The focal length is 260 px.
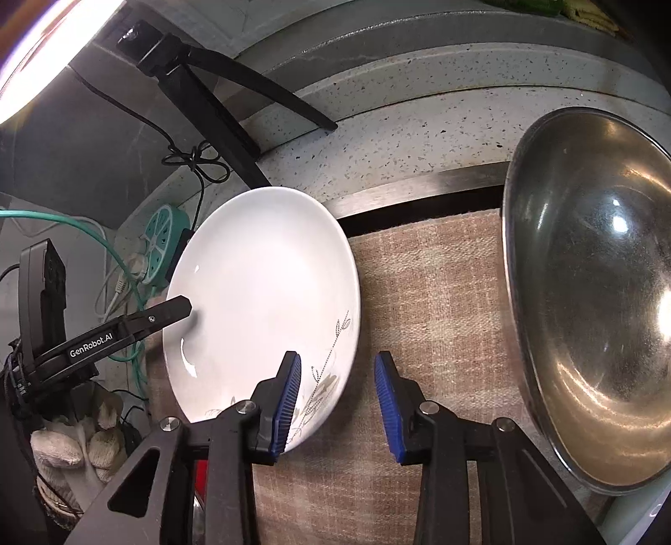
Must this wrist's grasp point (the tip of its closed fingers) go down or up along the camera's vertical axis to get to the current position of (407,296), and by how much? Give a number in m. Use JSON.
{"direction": "up", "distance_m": 0.034}

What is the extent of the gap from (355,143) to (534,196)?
0.185m

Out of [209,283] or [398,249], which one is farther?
[209,283]

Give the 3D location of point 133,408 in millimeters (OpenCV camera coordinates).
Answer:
(-352, 204, 310)

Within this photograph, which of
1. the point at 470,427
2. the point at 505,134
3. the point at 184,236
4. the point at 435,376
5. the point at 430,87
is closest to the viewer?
the point at 470,427

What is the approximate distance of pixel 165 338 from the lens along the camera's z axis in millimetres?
180

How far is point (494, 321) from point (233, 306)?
0.546ft

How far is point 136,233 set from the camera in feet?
1.152

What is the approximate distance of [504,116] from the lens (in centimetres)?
14.7

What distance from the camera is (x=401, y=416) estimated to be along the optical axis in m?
0.074

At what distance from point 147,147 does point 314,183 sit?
0.221m

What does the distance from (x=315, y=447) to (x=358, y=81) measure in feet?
0.909

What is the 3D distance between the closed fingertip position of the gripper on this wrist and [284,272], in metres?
0.068

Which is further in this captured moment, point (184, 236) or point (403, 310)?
point (184, 236)

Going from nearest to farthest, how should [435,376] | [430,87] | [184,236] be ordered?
[435,376]
[430,87]
[184,236]

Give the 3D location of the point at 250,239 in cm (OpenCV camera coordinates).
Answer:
(-6.1, -3.7, 17.3)

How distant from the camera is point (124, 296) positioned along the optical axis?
10.87 inches

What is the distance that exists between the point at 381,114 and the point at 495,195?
0.133 meters

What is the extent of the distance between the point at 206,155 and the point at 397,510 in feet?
1.195

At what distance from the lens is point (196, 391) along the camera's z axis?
163mm

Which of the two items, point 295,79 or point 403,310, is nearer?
point 403,310

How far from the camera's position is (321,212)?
0.428ft

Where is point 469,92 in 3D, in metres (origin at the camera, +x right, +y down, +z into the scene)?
(0.122, -0.183, 0.163)

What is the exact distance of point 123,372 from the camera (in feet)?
1.102

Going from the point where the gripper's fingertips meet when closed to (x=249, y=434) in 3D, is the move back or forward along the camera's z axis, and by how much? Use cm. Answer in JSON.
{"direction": "back", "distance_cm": 6.2}

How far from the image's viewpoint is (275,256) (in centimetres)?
16.5

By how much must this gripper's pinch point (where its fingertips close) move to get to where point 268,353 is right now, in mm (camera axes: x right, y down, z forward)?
(-45, 3, 29)
